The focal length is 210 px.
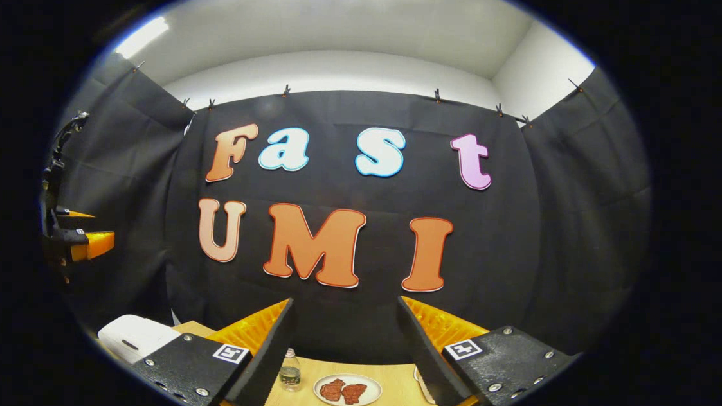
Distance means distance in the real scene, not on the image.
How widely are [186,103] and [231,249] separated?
4.161ft

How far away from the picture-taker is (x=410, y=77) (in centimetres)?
125.2

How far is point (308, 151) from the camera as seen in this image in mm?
798

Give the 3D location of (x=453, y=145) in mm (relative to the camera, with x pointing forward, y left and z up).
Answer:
(818, -415, 289)

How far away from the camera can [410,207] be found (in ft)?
2.452

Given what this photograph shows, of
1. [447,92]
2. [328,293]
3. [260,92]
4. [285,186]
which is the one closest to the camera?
[328,293]

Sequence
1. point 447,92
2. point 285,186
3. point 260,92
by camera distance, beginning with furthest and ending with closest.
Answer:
point 447,92 > point 260,92 > point 285,186

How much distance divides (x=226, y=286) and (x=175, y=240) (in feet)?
1.431

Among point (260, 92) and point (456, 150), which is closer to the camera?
point (456, 150)

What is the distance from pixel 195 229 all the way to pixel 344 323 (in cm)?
85.2

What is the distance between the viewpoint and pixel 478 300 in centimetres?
65.3

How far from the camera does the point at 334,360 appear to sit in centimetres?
59.3

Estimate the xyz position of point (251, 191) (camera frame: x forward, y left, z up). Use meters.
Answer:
(0.761, 0.447, 0.059)

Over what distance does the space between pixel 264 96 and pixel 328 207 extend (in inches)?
31.95

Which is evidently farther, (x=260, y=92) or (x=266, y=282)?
(x=260, y=92)

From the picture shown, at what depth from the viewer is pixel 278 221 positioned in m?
0.723

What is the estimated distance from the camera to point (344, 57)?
1.220 m

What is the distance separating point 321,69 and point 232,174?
1.025 m

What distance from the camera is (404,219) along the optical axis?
73.5 centimetres

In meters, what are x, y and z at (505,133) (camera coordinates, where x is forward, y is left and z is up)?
(0.864, -0.800, 0.432)

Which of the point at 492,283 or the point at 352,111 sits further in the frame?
the point at 352,111

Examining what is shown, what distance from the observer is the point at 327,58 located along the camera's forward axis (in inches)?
46.96

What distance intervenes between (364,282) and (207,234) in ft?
2.397
